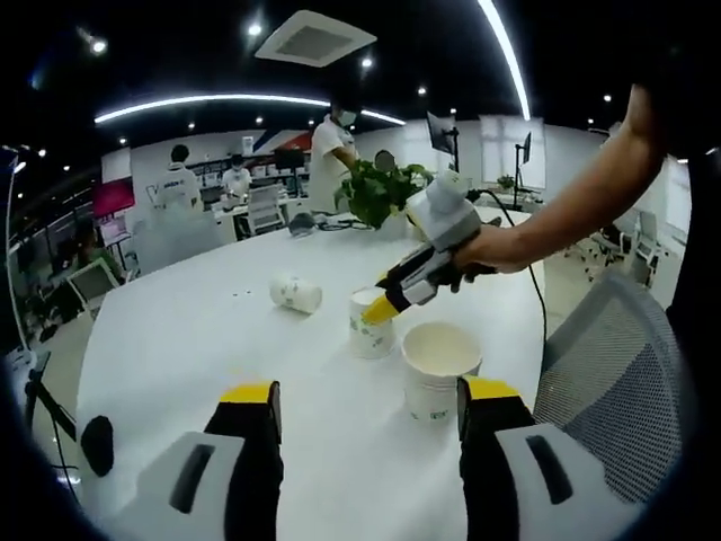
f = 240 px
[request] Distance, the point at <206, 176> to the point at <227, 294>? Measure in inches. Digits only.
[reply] 198.3
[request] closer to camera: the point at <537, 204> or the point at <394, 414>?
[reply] point at <394, 414>
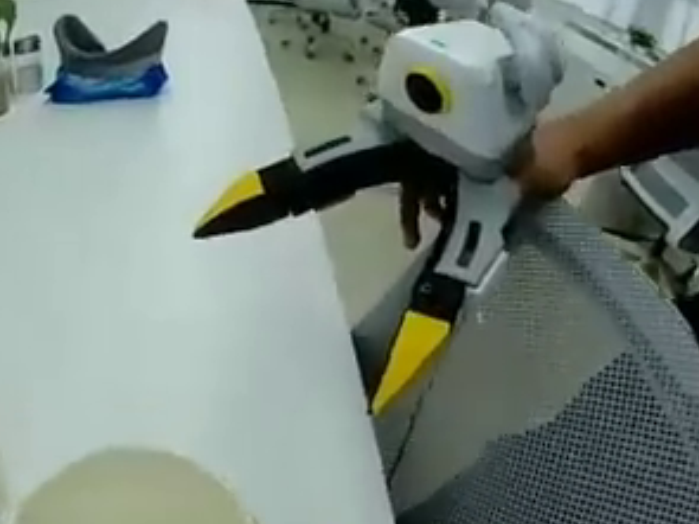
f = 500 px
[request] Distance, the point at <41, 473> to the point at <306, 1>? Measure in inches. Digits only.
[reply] 178.6
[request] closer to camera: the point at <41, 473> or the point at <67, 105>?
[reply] point at <41, 473>
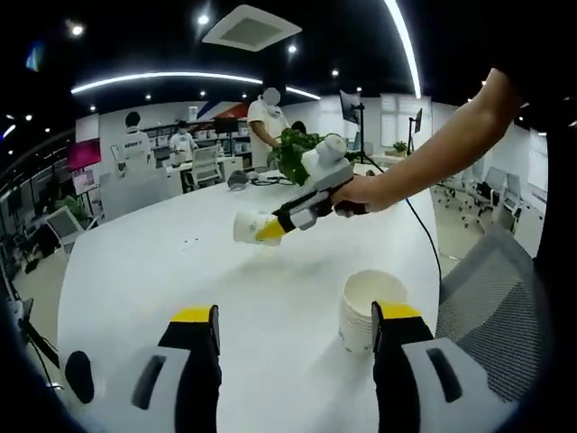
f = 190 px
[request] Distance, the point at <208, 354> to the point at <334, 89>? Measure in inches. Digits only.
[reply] 252.7
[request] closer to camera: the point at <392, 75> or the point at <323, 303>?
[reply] point at <323, 303>
